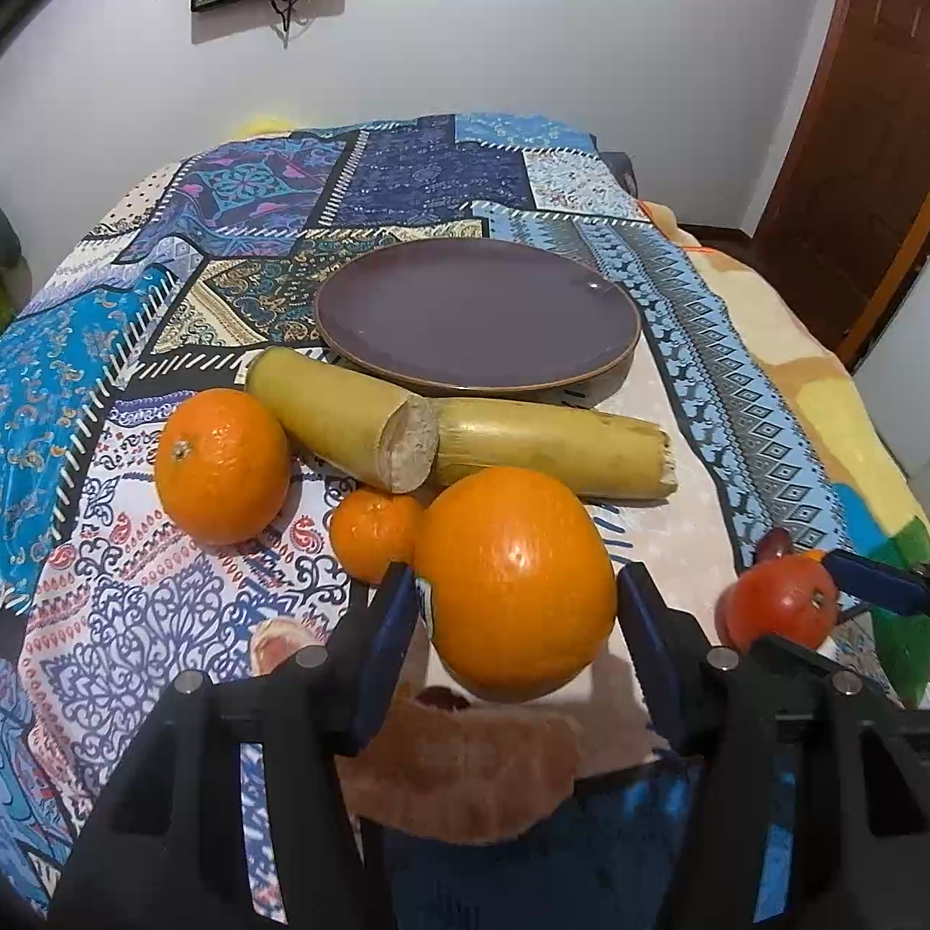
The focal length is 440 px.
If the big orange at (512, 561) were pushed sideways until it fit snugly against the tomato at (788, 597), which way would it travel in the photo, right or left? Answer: right
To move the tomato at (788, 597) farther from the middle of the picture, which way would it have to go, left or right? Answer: right
